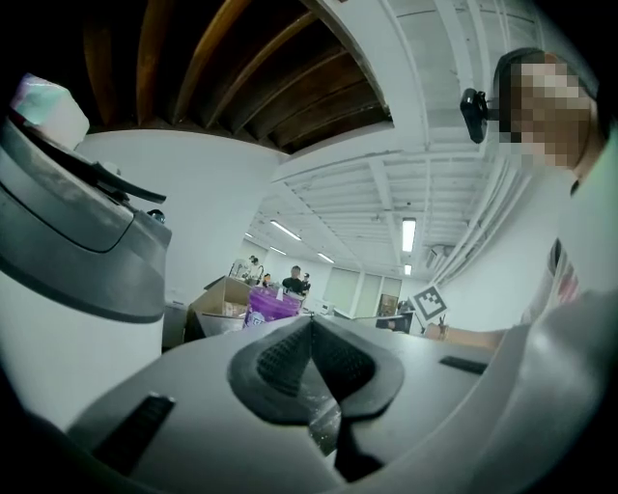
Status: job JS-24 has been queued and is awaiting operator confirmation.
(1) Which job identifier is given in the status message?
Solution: JS-24
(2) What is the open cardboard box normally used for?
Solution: Storing or carrying items
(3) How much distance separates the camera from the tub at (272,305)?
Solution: Relative to the camera, the tub at (272,305) sits at a depth of 37 cm.
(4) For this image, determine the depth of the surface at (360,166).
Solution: The range from the camera to the surface at (360,166) is 166 cm.
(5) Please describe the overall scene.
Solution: The photo shows a wide-angle view of a bright indoor room with white walls, ceiling lights and a section of exposed dark wooden beams. A dark gripper extends from the bottom of the view, with a cardboard box and a purple container beyond it. A person whose face is pixelated is close by on the right, and other people are visible in the background.
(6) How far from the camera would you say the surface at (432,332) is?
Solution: Along the camera's viewing axis, the surface at (432,332) is 20 cm out.
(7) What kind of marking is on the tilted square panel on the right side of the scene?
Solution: A black-and-white square marker pattern
